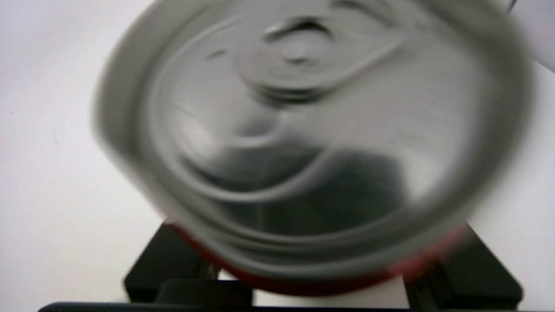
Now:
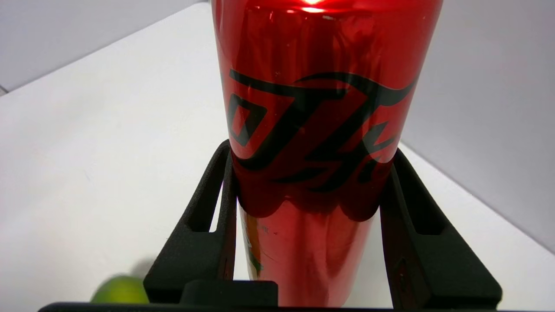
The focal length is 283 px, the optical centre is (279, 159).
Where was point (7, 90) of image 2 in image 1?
out of view
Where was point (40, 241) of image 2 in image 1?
out of view
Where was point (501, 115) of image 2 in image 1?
out of view
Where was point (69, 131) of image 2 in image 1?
[45, 63]
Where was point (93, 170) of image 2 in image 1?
[71, 127]
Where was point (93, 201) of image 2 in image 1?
[65, 179]
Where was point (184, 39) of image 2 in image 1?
out of view
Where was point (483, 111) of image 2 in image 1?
out of view
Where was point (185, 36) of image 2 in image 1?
out of view
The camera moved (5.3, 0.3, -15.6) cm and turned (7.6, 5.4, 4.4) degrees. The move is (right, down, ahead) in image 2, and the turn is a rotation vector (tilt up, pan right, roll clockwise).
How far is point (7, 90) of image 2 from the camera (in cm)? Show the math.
Match in image 1: out of view, so can't triangulate
Depth ≈ 47.8 cm
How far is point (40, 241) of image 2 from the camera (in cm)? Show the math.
Match in image 1: out of view, so can't triangulate
Depth ≈ 31.3 cm
